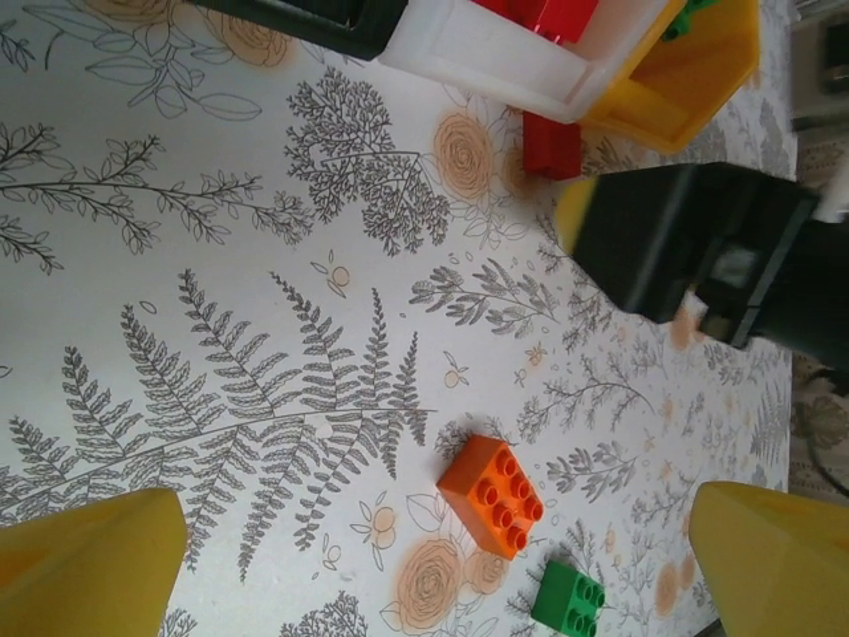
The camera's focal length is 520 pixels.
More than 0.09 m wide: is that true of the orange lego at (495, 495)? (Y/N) N
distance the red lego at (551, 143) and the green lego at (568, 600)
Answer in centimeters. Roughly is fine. Best guess: 24 cm.
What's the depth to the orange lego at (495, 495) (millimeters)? The camera is 224 mm from the orange lego at (495, 495).
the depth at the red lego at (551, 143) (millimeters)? Depth: 266 mm.
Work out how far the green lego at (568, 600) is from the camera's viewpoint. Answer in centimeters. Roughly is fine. Looks like 27 cm.
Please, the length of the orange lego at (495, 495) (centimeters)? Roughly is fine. 5 cm, roughly.
